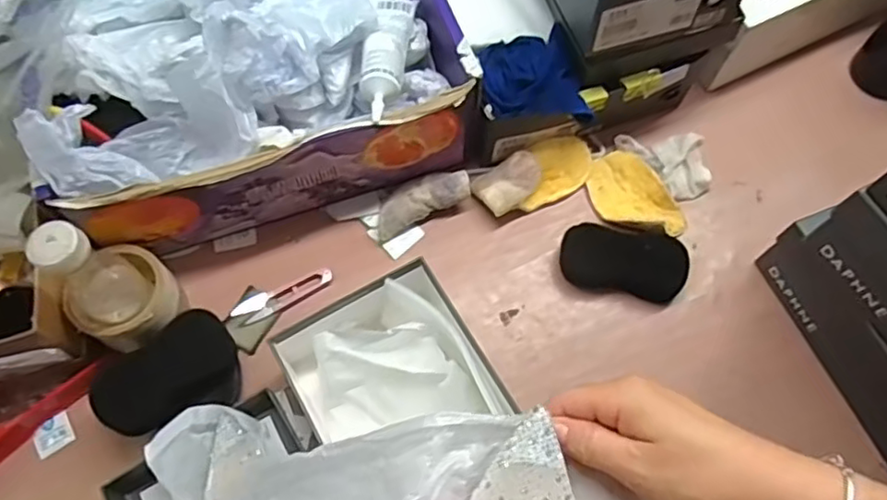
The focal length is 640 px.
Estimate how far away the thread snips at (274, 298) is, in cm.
65.7
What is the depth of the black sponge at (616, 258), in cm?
66.1
